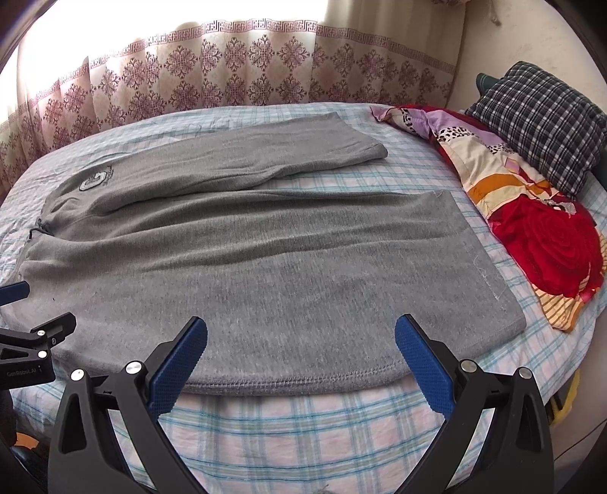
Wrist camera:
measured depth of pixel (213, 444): 0.105m
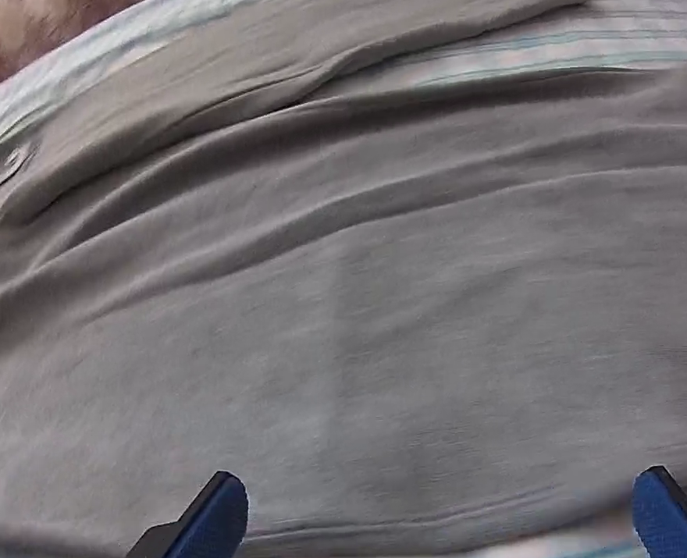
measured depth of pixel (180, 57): 0.440m
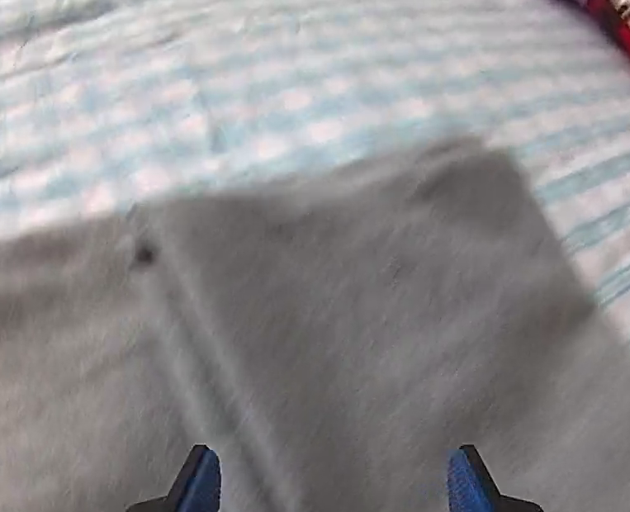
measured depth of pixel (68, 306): 0.187m
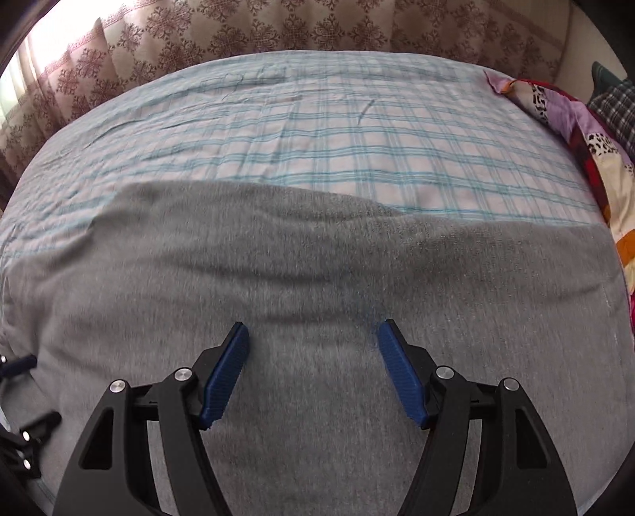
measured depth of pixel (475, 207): 0.158m
